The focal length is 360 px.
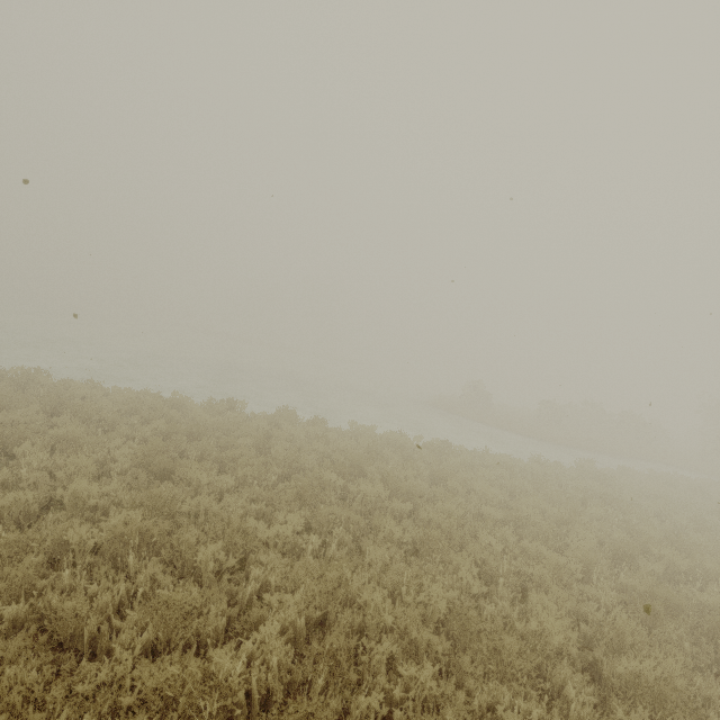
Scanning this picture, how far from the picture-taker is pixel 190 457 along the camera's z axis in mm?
8508

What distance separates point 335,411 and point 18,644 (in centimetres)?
1672

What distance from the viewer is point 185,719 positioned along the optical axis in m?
2.98

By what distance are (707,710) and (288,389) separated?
824 inches

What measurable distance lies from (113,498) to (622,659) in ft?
24.9

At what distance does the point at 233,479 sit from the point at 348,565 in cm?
344

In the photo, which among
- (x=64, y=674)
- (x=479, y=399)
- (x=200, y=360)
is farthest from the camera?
(x=479, y=399)

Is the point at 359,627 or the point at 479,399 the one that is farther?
the point at 479,399

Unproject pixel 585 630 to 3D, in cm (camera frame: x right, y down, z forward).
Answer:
(333, 400, 532)

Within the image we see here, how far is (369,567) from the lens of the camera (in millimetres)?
5582

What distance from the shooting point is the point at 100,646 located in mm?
3504

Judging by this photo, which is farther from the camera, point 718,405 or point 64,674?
point 718,405

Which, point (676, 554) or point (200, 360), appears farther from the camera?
point (200, 360)

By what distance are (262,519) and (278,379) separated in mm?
20276

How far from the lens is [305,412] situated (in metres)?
17.9

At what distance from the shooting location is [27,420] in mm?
8141

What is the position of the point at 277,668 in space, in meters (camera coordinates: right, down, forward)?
(-0.81, 3.03, 3.53)

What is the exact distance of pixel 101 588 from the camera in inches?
160

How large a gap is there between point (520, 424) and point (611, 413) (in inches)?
588

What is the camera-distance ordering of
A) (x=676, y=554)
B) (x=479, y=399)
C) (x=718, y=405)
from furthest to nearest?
(x=718, y=405) → (x=479, y=399) → (x=676, y=554)
